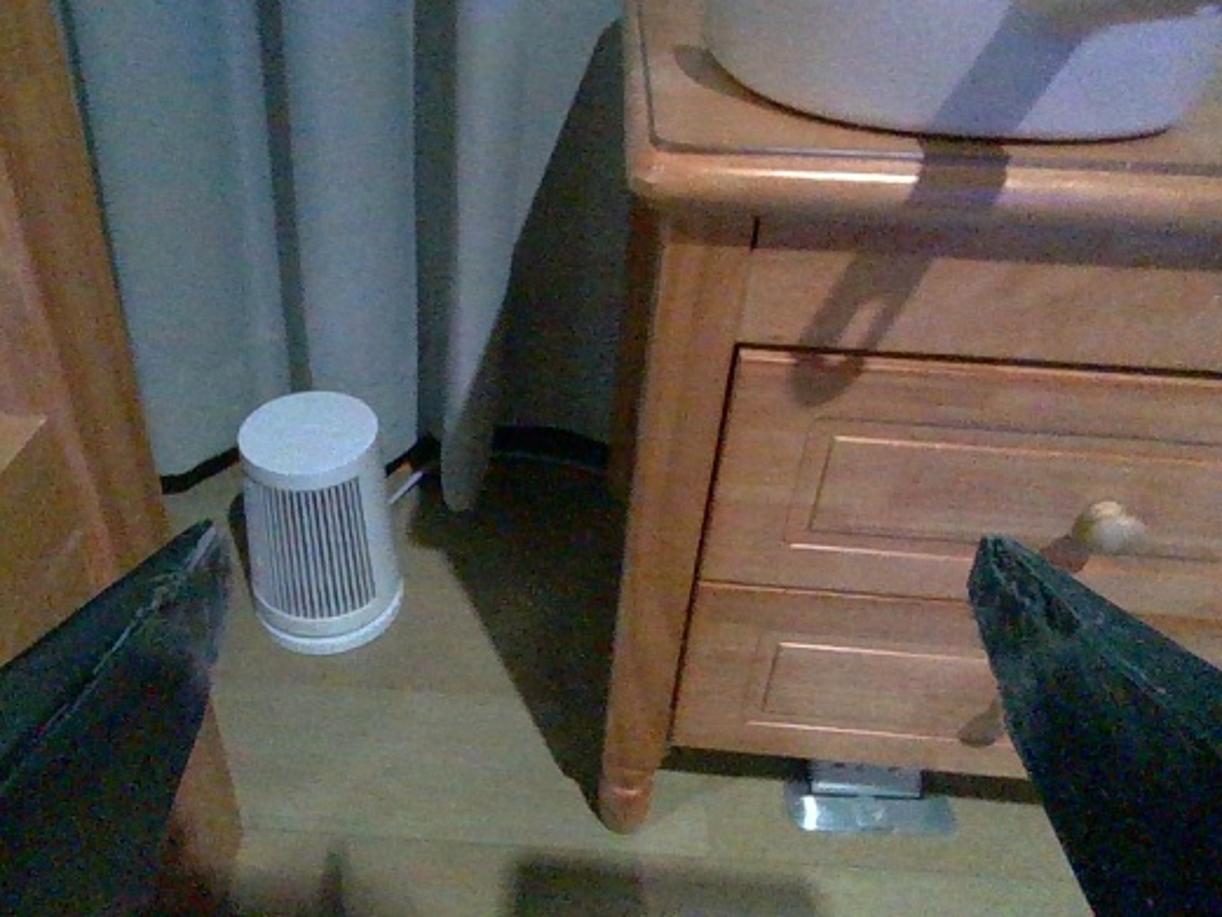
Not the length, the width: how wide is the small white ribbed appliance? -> 11.5 cm
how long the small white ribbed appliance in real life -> 21.8 cm
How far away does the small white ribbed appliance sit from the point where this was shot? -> 76.6 cm
